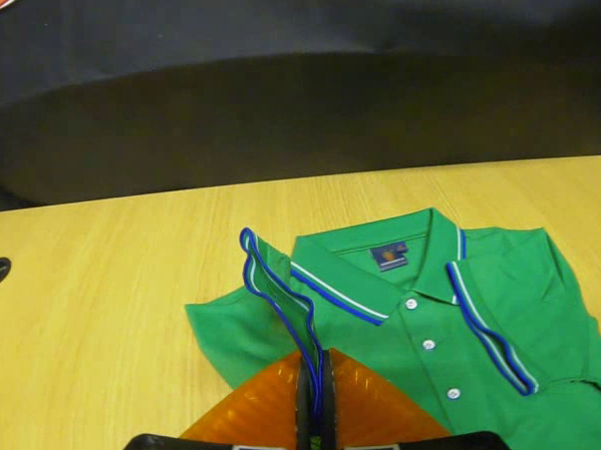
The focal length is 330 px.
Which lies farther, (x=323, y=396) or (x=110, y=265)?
(x=110, y=265)

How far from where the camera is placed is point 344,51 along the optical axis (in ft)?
0.849

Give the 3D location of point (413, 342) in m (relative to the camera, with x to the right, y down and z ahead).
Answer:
(0.087, 0.104, 0.223)

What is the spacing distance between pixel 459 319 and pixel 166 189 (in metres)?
0.354

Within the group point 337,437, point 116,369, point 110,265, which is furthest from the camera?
point 110,265

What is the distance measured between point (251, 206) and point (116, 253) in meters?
0.165

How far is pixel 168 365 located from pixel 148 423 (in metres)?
0.061

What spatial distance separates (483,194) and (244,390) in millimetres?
372

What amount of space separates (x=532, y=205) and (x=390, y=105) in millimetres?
232

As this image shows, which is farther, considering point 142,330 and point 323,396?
point 142,330

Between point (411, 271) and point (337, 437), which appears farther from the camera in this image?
point (411, 271)

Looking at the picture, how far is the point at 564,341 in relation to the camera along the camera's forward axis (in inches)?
7.48

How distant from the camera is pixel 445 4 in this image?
0.216 m

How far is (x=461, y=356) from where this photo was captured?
20.5 centimetres

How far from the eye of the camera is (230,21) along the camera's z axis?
222 mm

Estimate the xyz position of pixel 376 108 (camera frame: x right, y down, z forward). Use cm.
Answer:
(8.2, -14.1, 31.6)

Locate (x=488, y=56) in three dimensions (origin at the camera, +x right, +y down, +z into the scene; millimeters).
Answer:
(211, -213, 267)

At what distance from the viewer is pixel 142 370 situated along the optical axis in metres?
0.216

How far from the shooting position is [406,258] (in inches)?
11.40

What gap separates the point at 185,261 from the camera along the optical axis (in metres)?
0.303

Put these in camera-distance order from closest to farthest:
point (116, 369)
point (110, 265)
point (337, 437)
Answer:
point (337, 437)
point (116, 369)
point (110, 265)

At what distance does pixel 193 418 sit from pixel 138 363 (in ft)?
0.237

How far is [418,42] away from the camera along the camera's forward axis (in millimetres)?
252
